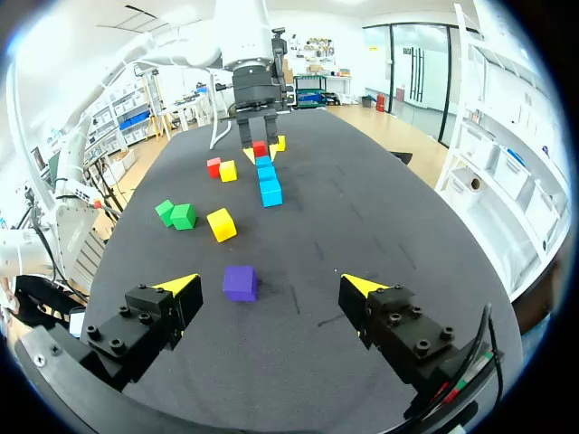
Quick one: depth of the purple cube located at x=240, y=283, in cm? Answer: It's about 17.9 cm away.
Which lies at the greater depth: the spot at x=397, y=222 or the spot at x=421, y=268? Answer: The spot at x=397, y=222 is farther.
I need to know if the spot at x=431, y=244 is closer than 50 cm to the camera. Answer: Yes
Checking: how far is the spot at x=267, y=165 from my camera right now, in cm? Answer: Approximately 35.6 cm.
Along the viewing direction, how far away is the spot at x=264, y=89, in cm? Answer: I'd say 26.3 cm.
